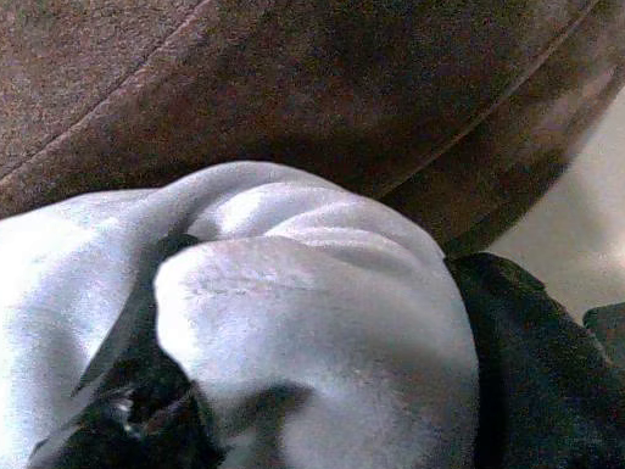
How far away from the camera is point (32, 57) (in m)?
0.122

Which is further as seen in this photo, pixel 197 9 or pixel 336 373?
pixel 197 9

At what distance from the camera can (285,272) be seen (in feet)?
0.197

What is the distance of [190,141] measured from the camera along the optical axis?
0.437ft

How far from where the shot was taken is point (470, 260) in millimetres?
86

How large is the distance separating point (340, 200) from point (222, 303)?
0.142ft

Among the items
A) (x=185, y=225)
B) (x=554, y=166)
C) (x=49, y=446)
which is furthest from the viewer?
(x=554, y=166)

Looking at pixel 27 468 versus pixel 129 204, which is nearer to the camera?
pixel 27 468

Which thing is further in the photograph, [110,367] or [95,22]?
[95,22]

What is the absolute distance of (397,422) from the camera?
0.200ft

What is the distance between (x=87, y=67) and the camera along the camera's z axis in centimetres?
11.9

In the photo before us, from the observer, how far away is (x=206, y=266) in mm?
61

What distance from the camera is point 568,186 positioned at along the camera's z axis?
391mm

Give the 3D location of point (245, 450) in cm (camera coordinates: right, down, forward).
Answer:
(-0.9, 2.7, 6.3)

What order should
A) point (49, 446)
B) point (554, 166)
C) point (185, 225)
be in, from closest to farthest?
point (49, 446) → point (185, 225) → point (554, 166)

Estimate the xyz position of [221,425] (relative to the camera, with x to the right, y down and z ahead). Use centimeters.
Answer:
(-1.1, 2.4, 6.1)

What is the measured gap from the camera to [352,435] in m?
0.061

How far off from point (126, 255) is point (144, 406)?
1.53 inches

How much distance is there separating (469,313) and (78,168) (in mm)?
102

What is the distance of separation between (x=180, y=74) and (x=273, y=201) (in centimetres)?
4.5

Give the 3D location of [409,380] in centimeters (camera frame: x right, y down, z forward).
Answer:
(1.2, 1.8, 6.2)

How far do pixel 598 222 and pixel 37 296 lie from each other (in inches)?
15.44

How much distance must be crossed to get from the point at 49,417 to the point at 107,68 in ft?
0.273
